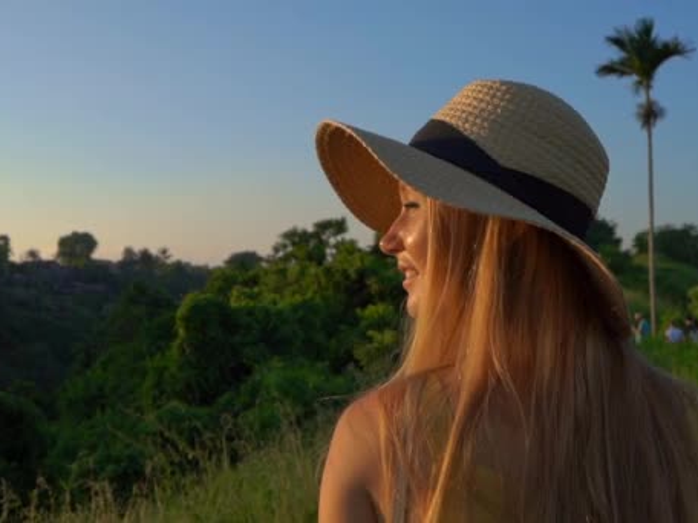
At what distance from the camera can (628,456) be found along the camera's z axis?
1.15 metres

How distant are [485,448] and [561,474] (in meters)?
0.10

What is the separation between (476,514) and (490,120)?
0.51 meters

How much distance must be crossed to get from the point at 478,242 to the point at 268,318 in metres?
16.5

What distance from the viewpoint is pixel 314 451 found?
218 inches

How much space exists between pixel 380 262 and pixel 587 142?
19046 mm

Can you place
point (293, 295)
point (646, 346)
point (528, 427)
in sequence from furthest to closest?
1. point (293, 295)
2. point (646, 346)
3. point (528, 427)

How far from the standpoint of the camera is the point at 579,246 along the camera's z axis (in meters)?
1.20

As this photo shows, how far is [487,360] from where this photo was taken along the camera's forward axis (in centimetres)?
113

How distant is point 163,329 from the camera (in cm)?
1915

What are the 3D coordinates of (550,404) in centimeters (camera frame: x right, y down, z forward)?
(24, 17, 111)

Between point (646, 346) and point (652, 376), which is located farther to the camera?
point (646, 346)

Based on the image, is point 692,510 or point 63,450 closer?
point 692,510

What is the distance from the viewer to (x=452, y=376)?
1.13 m

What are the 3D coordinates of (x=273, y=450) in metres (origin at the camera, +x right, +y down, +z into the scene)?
(-0.45, 1.12, 5.52)

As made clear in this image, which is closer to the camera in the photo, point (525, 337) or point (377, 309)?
point (525, 337)

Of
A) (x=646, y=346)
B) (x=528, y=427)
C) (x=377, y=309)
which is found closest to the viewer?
(x=528, y=427)

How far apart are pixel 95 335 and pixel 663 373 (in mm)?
25900

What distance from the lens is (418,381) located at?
1.12 meters

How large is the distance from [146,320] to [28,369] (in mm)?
24720

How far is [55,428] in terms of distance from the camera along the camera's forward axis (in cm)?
1821

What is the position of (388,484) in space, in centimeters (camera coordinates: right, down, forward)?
(4, 25, 106)

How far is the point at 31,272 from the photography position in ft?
242
